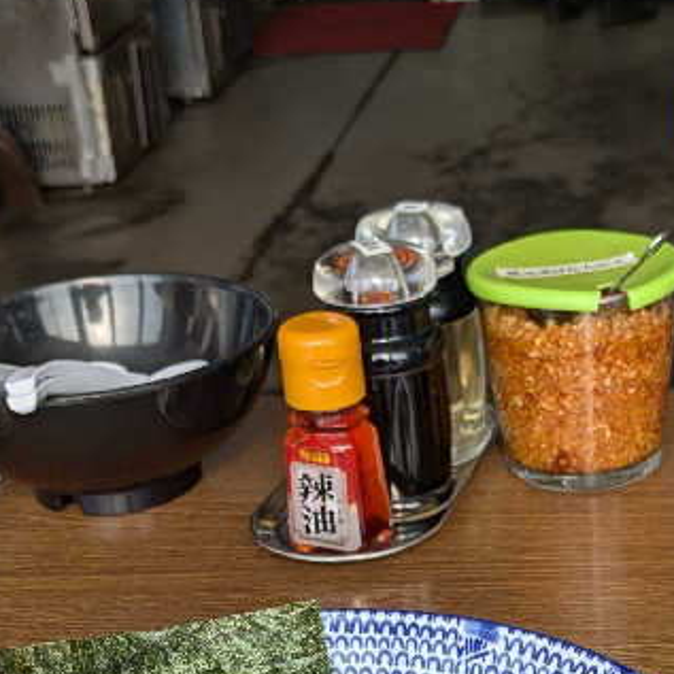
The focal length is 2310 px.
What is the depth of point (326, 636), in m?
0.664
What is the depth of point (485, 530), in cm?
81.4
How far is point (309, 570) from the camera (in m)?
0.794
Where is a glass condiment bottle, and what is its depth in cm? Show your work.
Location: (398, 364)
Endpoints: (368, 245), (434, 513)
Size in pixels = √((434 − 368)² + (513 − 245)²) = 276 px
Real size ≈ 9.4 cm
Distance from the camera = focal length × real size / size in pixels = 2310 × 9.4 / 276 = 78.7 cm
